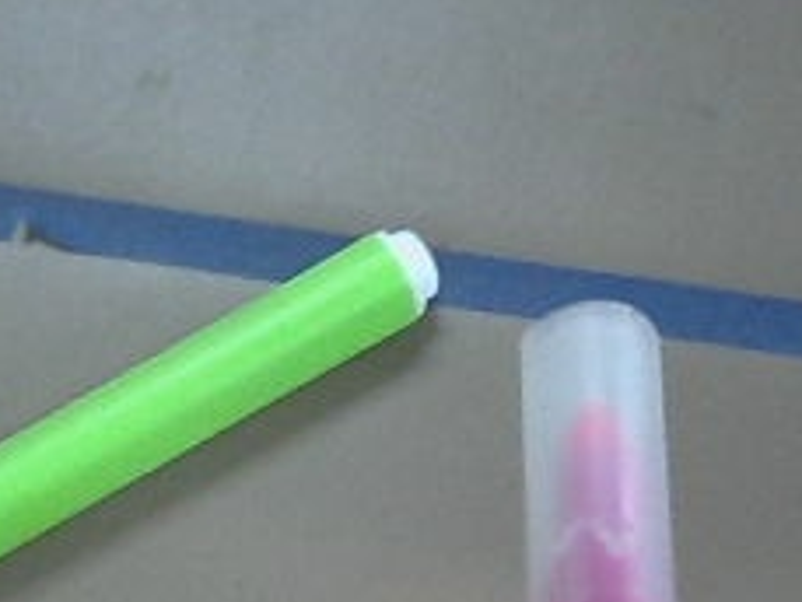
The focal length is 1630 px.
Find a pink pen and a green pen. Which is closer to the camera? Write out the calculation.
Pink pen: at (600, 526), depth ≈ 16.7 cm
Green pen: at (264, 351), depth ≈ 25.7 cm
Comparison: 16.7 < 25.7
Closer: pink pen
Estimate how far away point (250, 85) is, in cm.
27.9
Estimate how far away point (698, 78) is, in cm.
28.6
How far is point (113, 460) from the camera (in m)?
0.253
